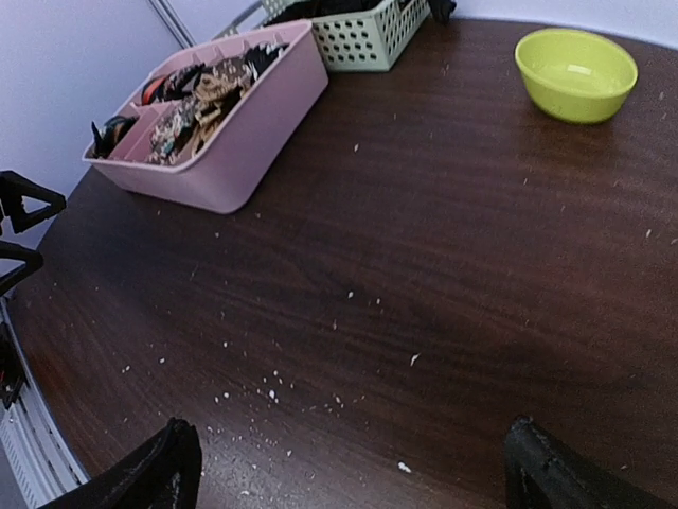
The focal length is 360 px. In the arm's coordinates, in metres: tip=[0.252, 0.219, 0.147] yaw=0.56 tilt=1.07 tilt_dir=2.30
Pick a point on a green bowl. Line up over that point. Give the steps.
Green bowl: pixel (580, 76)
Where the gripper would land: (413, 460)
Error right in the image ~ 0.215 m
Error up in the image ~ 0.284 m
Image right, in the arm's axes = (cos(yaw), sin(yaw)) = (cos(0.56), sin(0.56)) = (0.847, 0.531)
Image up, in the arm's axes = (-sin(yaw), cos(yaw)) = (-0.531, 0.847)
Move = error right * image right + error up * image up = 0.215 * (0.847, 0.531) + 0.284 * (-0.531, 0.847) = (0.031, 0.355) m
New position = tip + move = (0.252, 0.219) + (0.031, 0.355) = (0.283, 0.574) m
Distance to move = sqrt(0.031**2 + 0.355**2) = 0.356 m
Lined up already (within 0.02 m)? 0.356 >= 0.02, so no
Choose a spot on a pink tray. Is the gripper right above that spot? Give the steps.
Pink tray: pixel (217, 180)
Where the gripper would land: (413, 460)
Error right in the image ~ -0.140 m
Error up in the image ~ 0.221 m
Image right, in the arm's axes = (cos(yaw), sin(yaw)) = (cos(0.56), sin(0.56)) = (0.847, 0.531)
Image up, in the arm's axes = (-sin(yaw), cos(yaw)) = (-0.531, 0.847)
Move = error right * image right + error up * image up = -0.140 * (0.847, 0.531) + 0.221 * (-0.531, 0.847) = (-0.236, 0.113) m
New position = tip + move = (0.252, 0.219) + (-0.236, 0.113) = (0.016, 0.332) m
Distance to move = sqrt((-0.236)**2 + 0.113**2) = 0.262 m
Lined up (within 0.02 m)? 0.262 >= 0.02, so no
